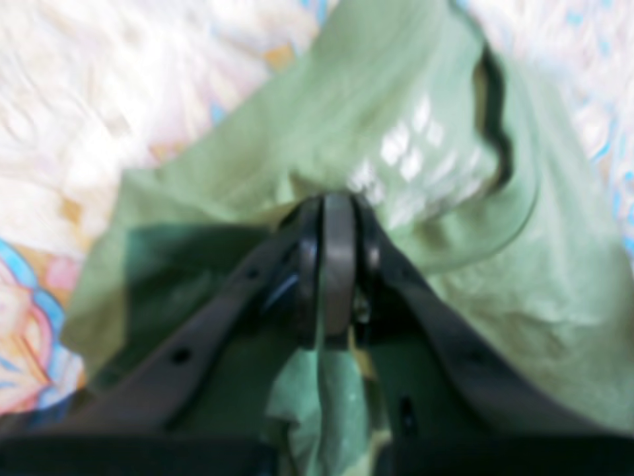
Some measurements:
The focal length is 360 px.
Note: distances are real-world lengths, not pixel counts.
The distance from pixel (x=207, y=19) to pixel (x=531, y=65) is 0.19 metres.
The distance from pixel (x=117, y=213) to pixel (x=125, y=330) is 0.04 metres.
The distance from pixel (x=128, y=95) to pixel (x=121, y=22) is 0.03 metres.
Between pixel (x=531, y=65) and pixel (x=207, y=19), the more distant from the lens is pixel (x=531, y=65).
The estimated depth of pixel (x=121, y=22) from the camera is 0.14 metres.
From where the picture was taken, pixel (x=117, y=213) is about 0.14 metres away.
